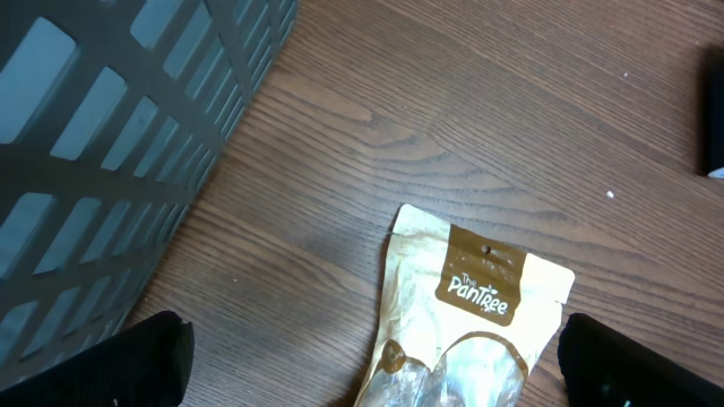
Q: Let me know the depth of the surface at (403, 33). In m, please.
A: about 0.307 m
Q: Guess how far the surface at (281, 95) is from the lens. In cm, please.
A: about 29.1 cm
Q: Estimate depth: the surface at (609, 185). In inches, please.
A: about 12.6 in
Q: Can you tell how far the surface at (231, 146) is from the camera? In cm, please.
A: about 28.4 cm
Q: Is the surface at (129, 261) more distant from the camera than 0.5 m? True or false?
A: false
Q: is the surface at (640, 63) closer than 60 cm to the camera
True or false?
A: true
